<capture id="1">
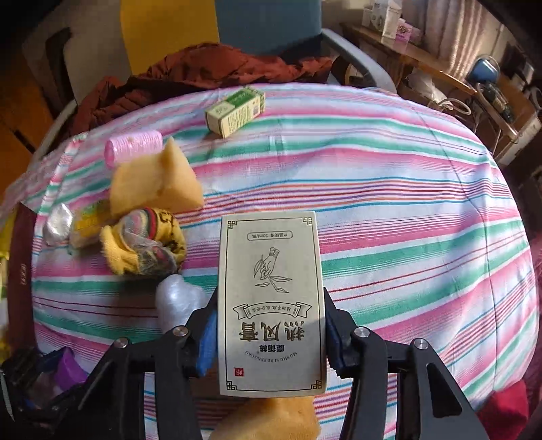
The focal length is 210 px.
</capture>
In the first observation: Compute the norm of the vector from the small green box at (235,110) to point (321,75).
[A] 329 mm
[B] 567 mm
[A]
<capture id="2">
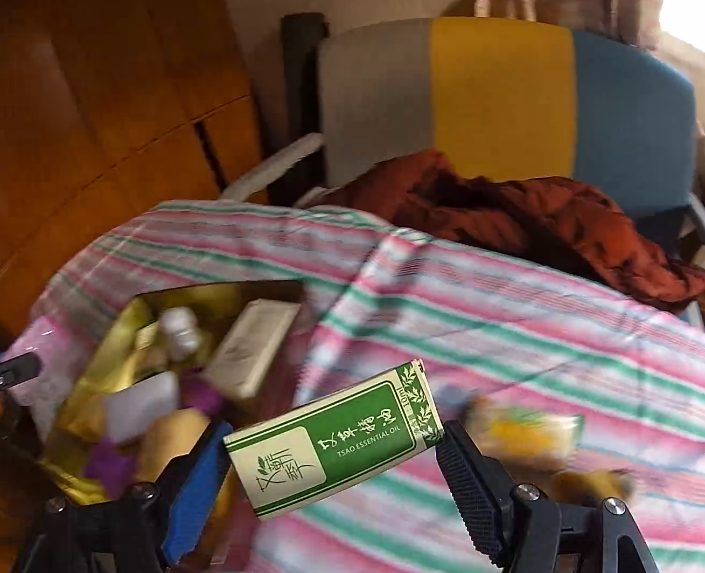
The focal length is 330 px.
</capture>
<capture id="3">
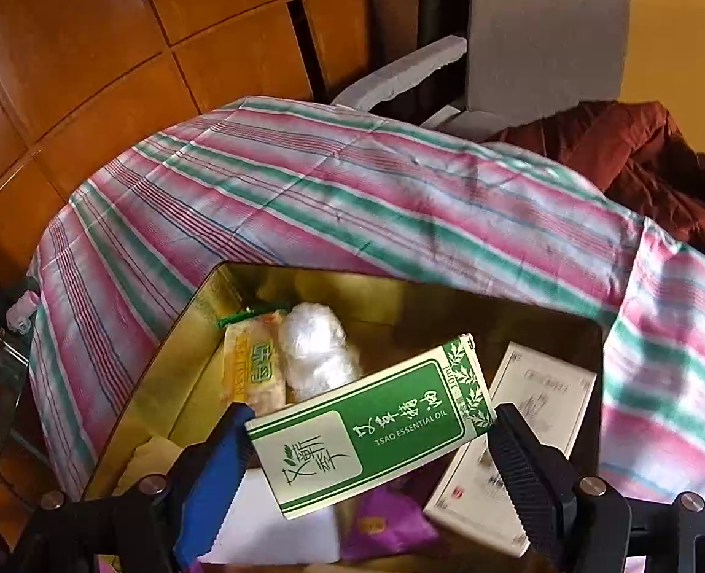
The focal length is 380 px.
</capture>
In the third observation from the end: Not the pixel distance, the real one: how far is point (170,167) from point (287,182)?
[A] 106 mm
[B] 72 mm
[A]
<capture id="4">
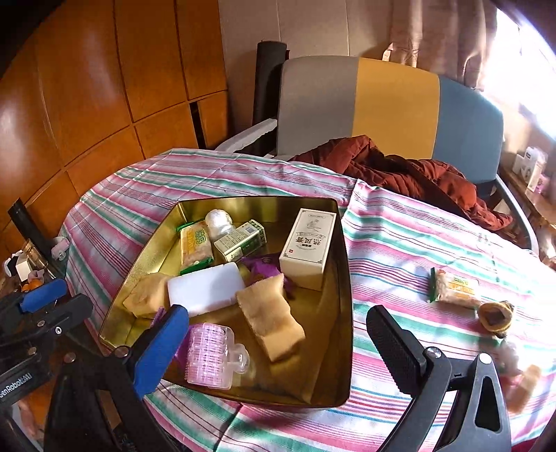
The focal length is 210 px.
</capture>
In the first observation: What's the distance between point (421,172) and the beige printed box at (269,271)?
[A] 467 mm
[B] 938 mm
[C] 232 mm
[C]
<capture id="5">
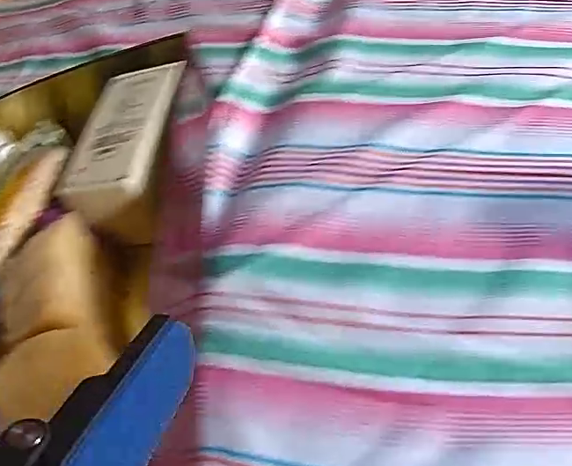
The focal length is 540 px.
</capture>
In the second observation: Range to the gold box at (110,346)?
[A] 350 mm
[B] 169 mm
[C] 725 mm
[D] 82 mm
[A]
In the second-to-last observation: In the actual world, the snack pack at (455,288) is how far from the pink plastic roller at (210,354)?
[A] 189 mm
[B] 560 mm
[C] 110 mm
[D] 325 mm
[D]
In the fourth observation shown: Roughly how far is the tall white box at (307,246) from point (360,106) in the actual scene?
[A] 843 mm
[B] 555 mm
[A]
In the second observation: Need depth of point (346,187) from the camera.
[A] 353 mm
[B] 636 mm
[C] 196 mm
[B]
